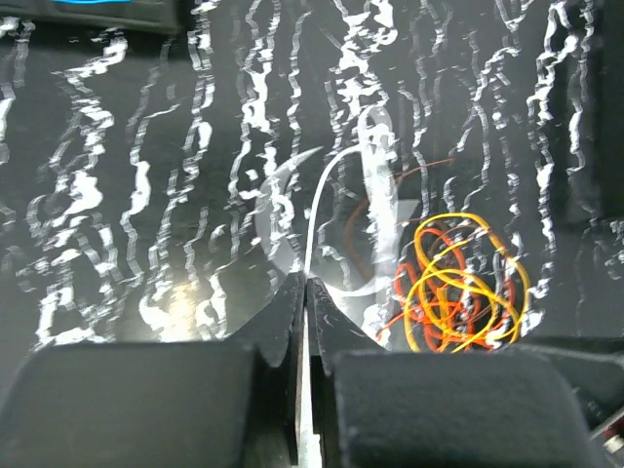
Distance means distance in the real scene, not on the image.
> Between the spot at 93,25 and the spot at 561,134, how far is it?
51.8 cm
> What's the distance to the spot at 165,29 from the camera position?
36.6 cm
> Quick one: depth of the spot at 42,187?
36.9 cm
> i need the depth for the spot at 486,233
40.5 cm
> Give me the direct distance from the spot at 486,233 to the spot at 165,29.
38.6 cm
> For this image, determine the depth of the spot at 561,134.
42.4 cm
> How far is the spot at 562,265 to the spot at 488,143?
15.5 cm
